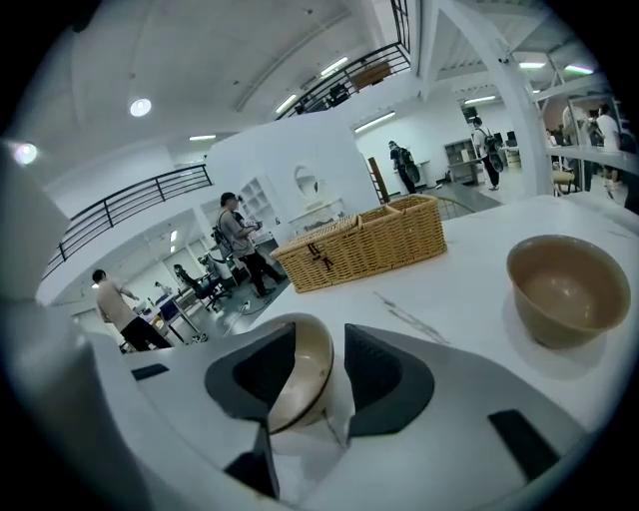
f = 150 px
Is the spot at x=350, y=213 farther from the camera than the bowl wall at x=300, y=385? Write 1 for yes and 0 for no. 1
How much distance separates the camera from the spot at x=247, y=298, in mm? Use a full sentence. The spot at x=247, y=298 has a depth from the camera of 2430 mm.
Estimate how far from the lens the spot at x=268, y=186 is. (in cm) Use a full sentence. In this image, the depth of the spot at x=268, y=186 is roughly 287.5 cm.
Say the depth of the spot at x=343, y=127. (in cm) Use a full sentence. From the lens, the spot at x=343, y=127 is about 195.4 cm away.
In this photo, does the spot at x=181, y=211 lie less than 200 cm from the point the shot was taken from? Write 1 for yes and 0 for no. 0
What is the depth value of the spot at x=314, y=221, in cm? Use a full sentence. Looking through the camera, the spot at x=314, y=221 is about 246.2 cm away.
